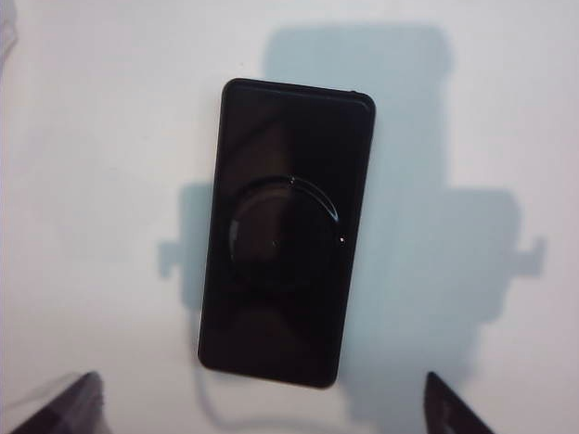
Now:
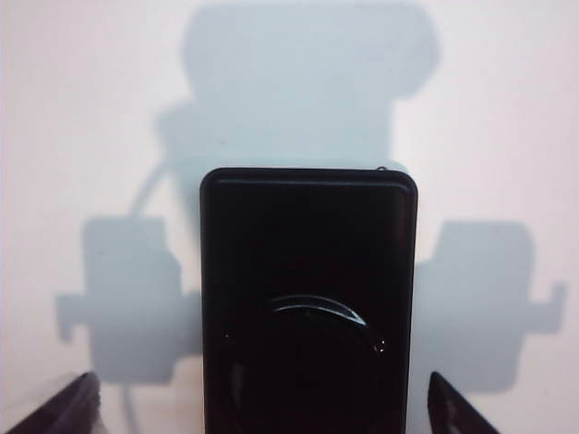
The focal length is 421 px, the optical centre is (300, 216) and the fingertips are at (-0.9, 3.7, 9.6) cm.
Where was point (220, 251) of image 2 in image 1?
[231, 139]
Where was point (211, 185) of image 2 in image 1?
[230, 89]
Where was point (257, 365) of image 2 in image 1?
[249, 225]
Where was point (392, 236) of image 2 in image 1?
[353, 141]
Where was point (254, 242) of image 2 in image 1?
[256, 134]
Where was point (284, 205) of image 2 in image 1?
[278, 109]
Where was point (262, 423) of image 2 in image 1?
[247, 268]
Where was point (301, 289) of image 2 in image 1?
[286, 172]
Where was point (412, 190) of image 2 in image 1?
[371, 109]
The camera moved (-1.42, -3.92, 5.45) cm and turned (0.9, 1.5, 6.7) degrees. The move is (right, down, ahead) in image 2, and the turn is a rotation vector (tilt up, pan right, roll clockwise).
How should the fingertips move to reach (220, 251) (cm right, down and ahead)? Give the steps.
In image 1: (231, 139)
Lens distortion: small
Corrected for the turn = (231, 139) rotated by (-0.9, -1.5, -6.7) degrees = (212, 155)
Disparity in y = 155 - 251 = -96 px
Pixels from centre = 155 - 216 = -61 px
Depth = (focal length * move down - pixels from centre * move ahead) / disparity = (421 * (-3.92) - (-61) * 5.45) / (-96) = (-1650.32 - (-332.45)) / (-96) = -1317.87 / (-96) = 13.7 cm
Right of the camera = (x - centre x) * depth / focal length = (220 - 300) * 13.7 / 421 = -2.6 cm
Down from the camera = (y - centre y) * depth / focal length = (251 - 216) * 13.7 / 421 = 1.1 cm
Offset = (right, down, depth) - fingertips = (-2.6, 1.1, 13.7) - (-0.9, 3.7, 9.6) = (-1.7, -2.6, 4.1) cm
Is that point where the fingertips would close? no
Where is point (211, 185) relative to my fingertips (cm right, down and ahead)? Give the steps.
In image 1: (230, 89)
Lens distortion: small
Corrected for the turn = (230, 89) rotated by (-0.9, -1.5, -6.7) degrees = (205, 105)
Disparity in y = 105 - 185 = -80 px
Pixels from centre = 105 - 216 = -111 px
Depth = (focal length * move down - pixels from centre * move ahead) / disparity = (421 * (-3.92) - (-111) * 5.45) / (-80) = (-1650.32 - (-604.95)) / (-80) = -1045.37 / (-80) = 13.1 cm
Right of the camera = (x - centre x) * depth / focal length = (211 - 300) * 13.1 / 421 = -2.8 cm
Down from the camera = (y - centre y) * depth / focal length = (185 - 216) * 13.1 / 421 = -1.0 cm
Offset = (right, down, depth) - fingertips = (-2.8, -1.0, 13.1) - (-0.9, 3.7, 9.6) = (-1.9, -4.7, 3.5) cm
Is that point where the fingertips would close? no
